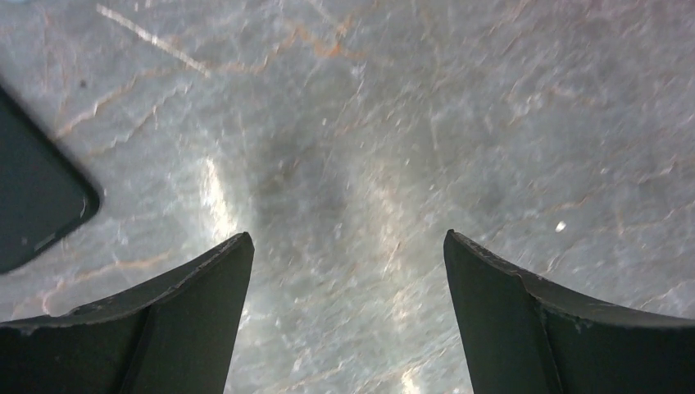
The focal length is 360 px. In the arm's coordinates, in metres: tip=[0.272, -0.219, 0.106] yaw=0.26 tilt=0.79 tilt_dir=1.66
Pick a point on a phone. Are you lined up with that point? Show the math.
Phone: pixel (49, 197)
Going straight down, the gripper lands at: (325, 211)
Gap right in the image ~ -0.161 m
Gap up in the image ~ 0.014 m
Image right, in the arm's axes = (cos(yaw), sin(yaw)) = (cos(0.26), sin(0.26)) = (0.966, 0.257)
Image up, in the arm's axes = (-sin(yaw), cos(yaw)) = (-0.257, 0.966)
Move = gap right * image right + gap up * image up = -0.161 * (0.966, 0.257) + 0.014 * (-0.257, 0.966) = (-0.159, -0.028) m
New position = tip + move = (0.272, -0.219) + (-0.159, -0.028) = (0.113, -0.247) m
Distance to move = sqrt((-0.159)**2 + (-0.028)**2) = 0.161 m
Lined up (within 0.02 m)? 0.161 >= 0.02, so no
